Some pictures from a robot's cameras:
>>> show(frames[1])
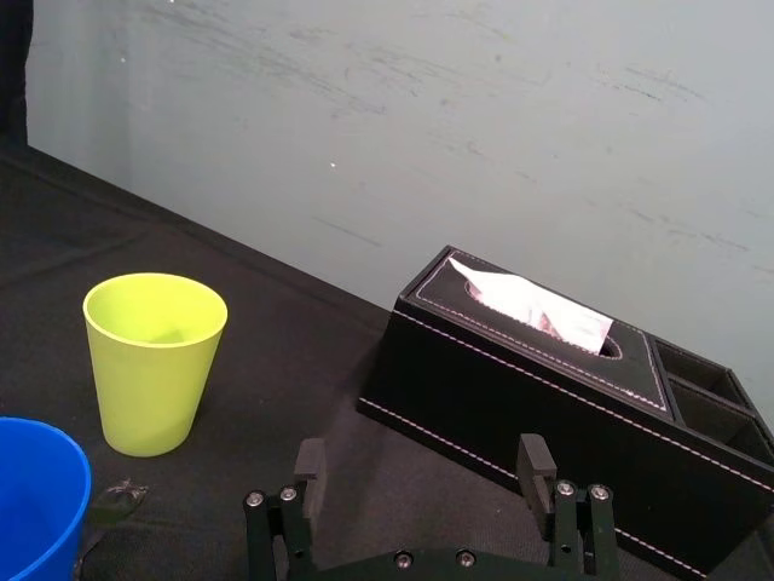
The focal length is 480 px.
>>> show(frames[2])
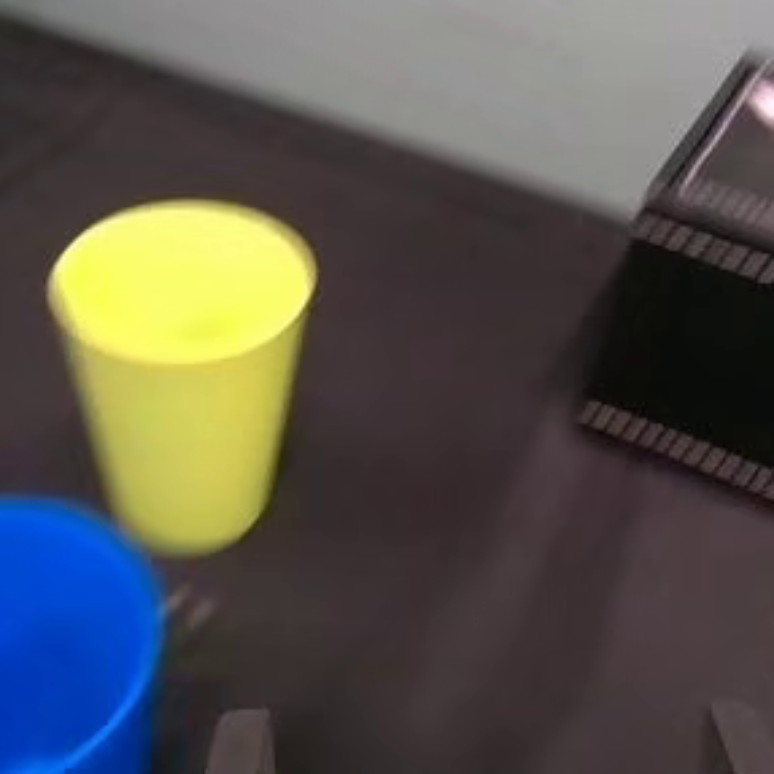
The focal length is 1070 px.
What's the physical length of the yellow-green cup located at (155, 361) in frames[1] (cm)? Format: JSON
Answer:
{"result_cm": 9.6}
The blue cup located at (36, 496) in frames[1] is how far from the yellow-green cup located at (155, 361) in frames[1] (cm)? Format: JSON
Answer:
{"result_cm": 6.5}
